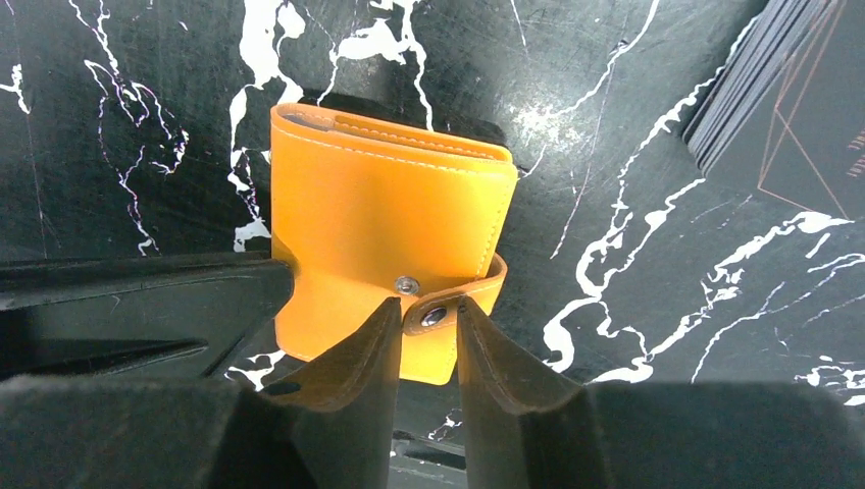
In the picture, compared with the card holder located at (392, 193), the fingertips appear lower.
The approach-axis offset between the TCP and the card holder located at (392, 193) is 0.018 m.
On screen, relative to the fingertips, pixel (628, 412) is lower.
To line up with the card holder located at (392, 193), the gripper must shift left.
